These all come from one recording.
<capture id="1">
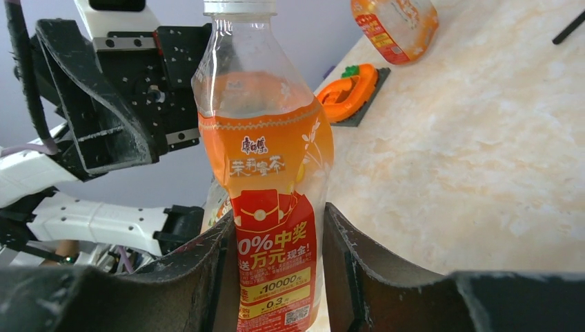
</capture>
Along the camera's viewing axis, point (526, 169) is twenty-nine centimetres out.
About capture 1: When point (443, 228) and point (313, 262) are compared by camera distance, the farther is point (443, 228).
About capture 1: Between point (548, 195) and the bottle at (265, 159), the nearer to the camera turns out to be the bottle at (265, 159).
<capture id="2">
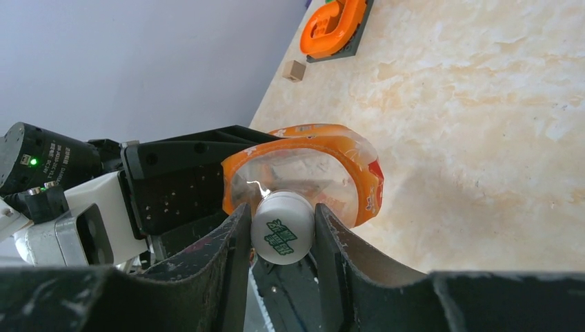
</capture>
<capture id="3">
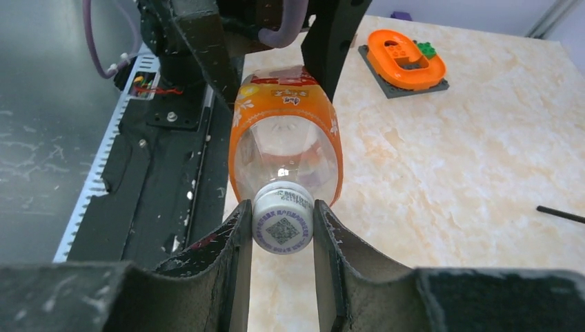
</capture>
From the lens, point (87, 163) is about thirty-seven centimetres away.
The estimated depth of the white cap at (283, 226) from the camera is fourteen centimetres.
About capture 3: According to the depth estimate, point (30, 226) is thirty-two centimetres from the camera.
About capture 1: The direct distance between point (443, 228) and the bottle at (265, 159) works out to twenty-seven centimetres.
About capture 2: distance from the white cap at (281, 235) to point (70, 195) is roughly thirteen centimetres
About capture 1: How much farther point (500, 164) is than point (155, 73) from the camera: seven centimetres.
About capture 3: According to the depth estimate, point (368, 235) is thirty-seven centimetres from the camera.
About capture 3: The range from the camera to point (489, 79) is fifty-seven centimetres.
